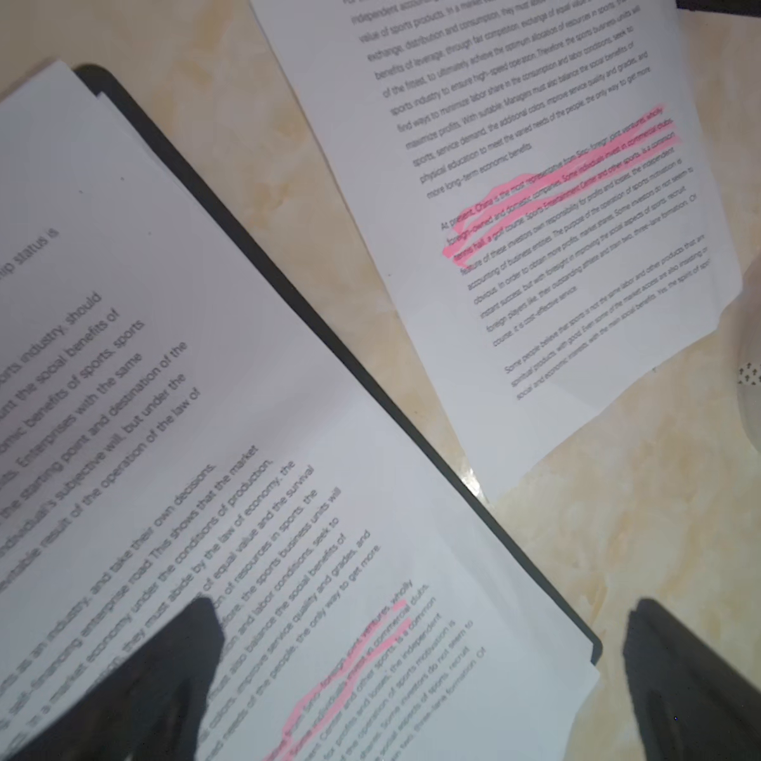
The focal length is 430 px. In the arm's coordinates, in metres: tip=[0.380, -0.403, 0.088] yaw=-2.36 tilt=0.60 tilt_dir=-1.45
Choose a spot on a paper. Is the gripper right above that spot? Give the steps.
Paper: pixel (506, 120)
Going straight down, the gripper lands at: (342, 524)
Offset right in the image: about 0.074 m
Offset up in the image: about 0.158 m
Image right, in the arm's axes = (cos(yaw), sin(yaw)) = (cos(-2.36), sin(-2.36)) = (-0.710, -0.704)
Image up, in the arm's axes = (-sin(yaw), cos(yaw)) = (0.704, -0.710)
Move = offset right * image right + offset up * image up = 0.074 * (-0.710, -0.704) + 0.158 * (0.704, -0.710) = (0.059, -0.164) m
Target = tip + move = (0.380, -0.403) + (0.059, -0.164) = (0.439, -0.567) m
Length of the move = sqrt(0.059^2 + (-0.164)^2) = 0.174 m
Lined up (within 0.02 m)? 0.174 >= 0.02, so no
